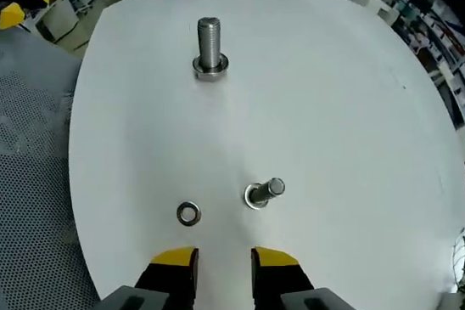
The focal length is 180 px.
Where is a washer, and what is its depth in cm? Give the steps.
Pixel: (188, 213)
Opposite edges: (188, 201), (188, 226)
Size in pixels = 226 - 201 = 25 px
Real size ~ 2.0 cm
Distance = focal length * real size / size in pixels = 180 * 2.0 / 25 = 14.4 cm
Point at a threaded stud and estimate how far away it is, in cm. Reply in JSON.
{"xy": [210, 47], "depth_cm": 13.4}
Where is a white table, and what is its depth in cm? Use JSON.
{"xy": [339, 94], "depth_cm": 17.3}
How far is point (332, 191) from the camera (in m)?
0.145
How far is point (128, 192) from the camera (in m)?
0.147
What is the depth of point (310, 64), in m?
0.184
